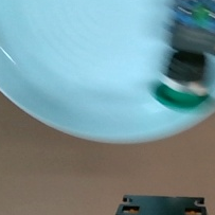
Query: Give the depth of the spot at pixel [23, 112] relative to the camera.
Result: 12.7 in
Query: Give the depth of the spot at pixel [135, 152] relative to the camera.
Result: 12.5 in
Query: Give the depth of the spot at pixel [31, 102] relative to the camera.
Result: 11.8 in
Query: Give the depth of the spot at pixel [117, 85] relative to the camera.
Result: 11.4 in
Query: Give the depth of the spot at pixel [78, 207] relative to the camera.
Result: 14.1 in
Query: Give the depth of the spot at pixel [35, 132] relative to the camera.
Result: 13.0 in
